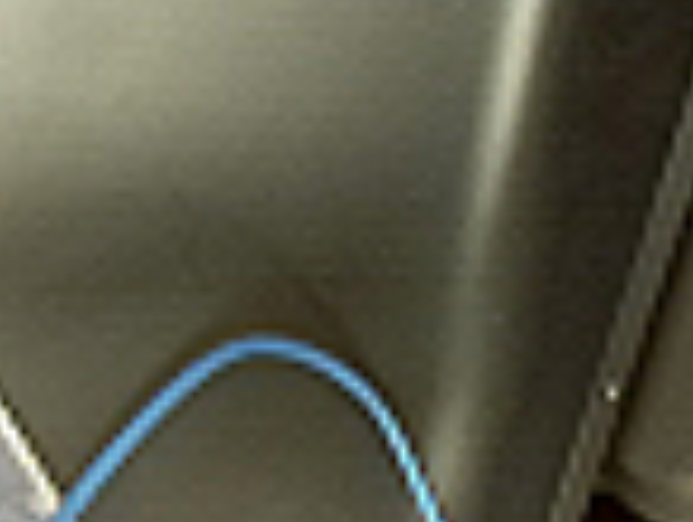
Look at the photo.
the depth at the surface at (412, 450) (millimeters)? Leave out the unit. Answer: 250
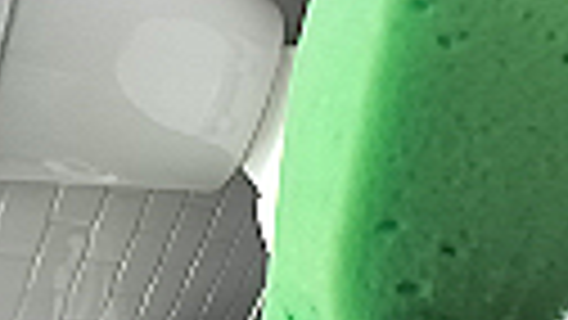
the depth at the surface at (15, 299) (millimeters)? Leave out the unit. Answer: 799
